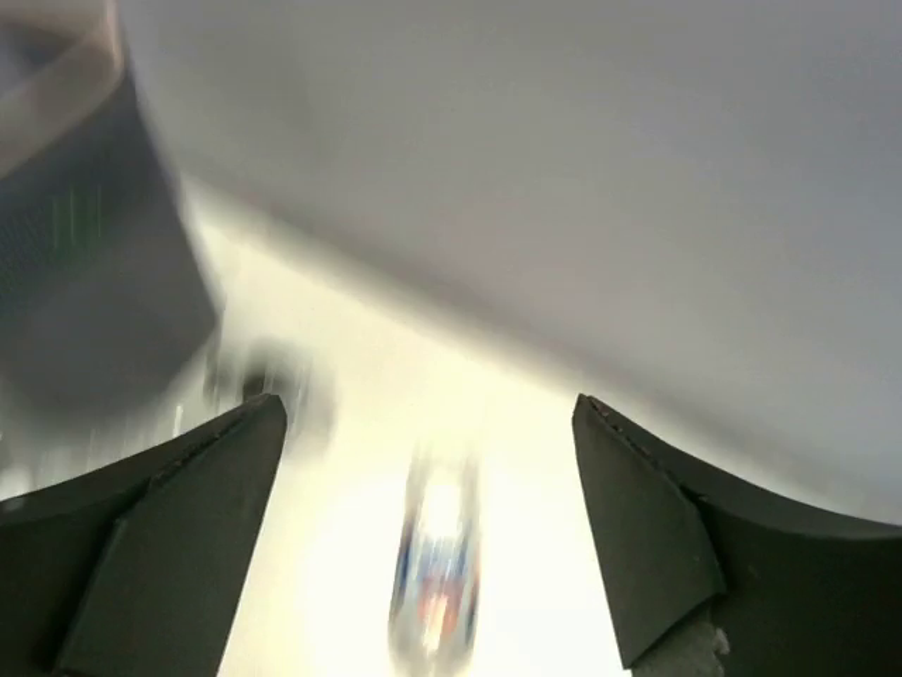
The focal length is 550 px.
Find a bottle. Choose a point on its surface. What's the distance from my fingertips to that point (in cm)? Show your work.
Where the fingertips would meet: pixel (428, 408), depth ≈ 14.9 cm
Bottle: pixel (437, 580), depth ≈ 46.5 cm
Forward = object depth − fingertip depth = 46.5 − 14.9 = 31.6 cm
Right of the fingertips ≈ -0.5 cm
Down from the fingertips ≈ 18.1 cm
Distance = √(forward² + right² + down²) = √(31.6² + (-0.5)² + 18.1²) = 36.4 cm
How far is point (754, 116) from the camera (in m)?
0.328
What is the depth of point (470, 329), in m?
0.621
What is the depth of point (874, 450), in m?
0.455
